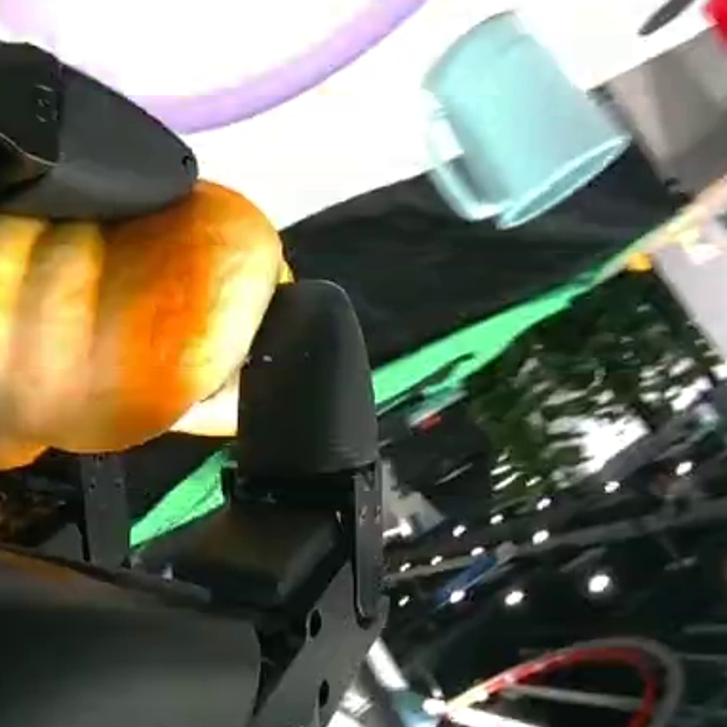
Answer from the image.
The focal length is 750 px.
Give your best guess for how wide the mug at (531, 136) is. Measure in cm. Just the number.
10.9

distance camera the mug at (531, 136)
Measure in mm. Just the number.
389

